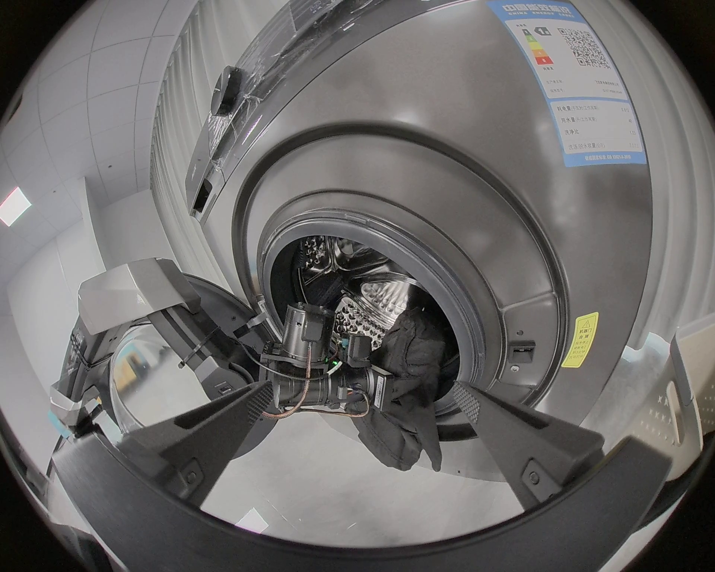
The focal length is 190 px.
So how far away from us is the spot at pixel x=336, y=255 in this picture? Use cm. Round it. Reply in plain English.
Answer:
The distance between the lens and the spot at pixel x=336, y=255 is 60 centimeters.
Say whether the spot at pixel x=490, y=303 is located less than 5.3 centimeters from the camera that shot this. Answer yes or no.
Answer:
no
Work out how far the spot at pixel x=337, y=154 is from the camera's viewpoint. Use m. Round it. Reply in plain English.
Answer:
Seen from the camera, the spot at pixel x=337, y=154 lies at a depth of 0.13 meters.
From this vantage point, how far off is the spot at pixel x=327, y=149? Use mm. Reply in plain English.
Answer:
The camera is separated from the spot at pixel x=327, y=149 by 134 millimeters.
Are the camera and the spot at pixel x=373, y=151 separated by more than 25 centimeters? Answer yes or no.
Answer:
no
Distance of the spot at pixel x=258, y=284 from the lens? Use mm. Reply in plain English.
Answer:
From the lens, the spot at pixel x=258, y=284 is about 315 millimeters away.
